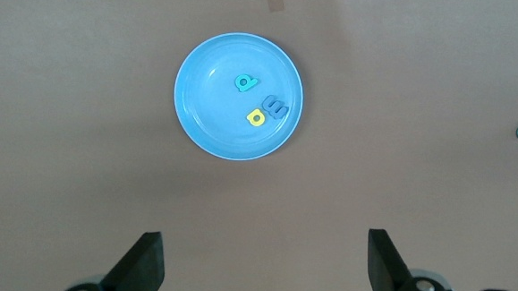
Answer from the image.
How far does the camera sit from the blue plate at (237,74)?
55.0 cm

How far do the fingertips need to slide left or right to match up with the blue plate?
left: 7.2 cm

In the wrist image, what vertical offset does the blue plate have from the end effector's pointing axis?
up: 7.7 cm

